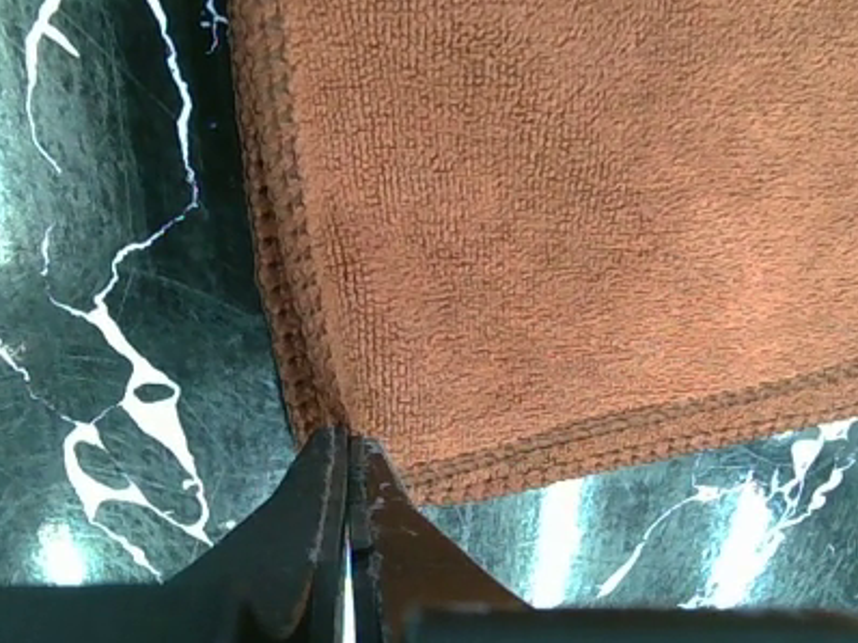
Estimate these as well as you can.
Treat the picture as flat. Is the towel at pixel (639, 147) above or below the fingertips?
In the picture, the towel at pixel (639, 147) is above the fingertips.
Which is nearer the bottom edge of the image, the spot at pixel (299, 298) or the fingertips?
The fingertips are nearer the bottom of the image than the spot at pixel (299, 298).
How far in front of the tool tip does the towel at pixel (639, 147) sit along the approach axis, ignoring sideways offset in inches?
It's 1.7 in.
